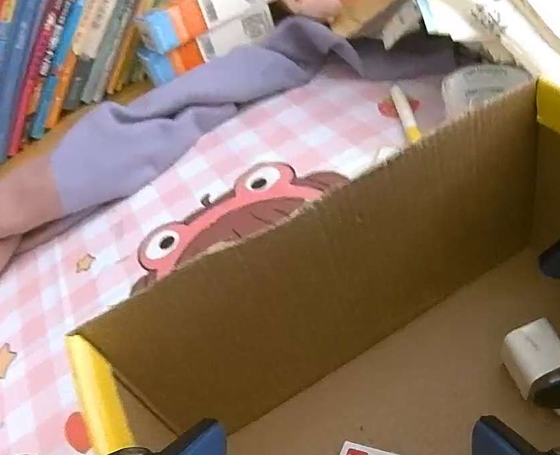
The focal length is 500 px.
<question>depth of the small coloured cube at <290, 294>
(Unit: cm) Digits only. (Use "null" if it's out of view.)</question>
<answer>null</answer>
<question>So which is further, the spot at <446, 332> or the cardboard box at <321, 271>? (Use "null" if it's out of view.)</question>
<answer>spot at <446, 332></answer>
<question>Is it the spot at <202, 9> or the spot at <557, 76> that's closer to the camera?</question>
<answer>spot at <557, 76></answer>
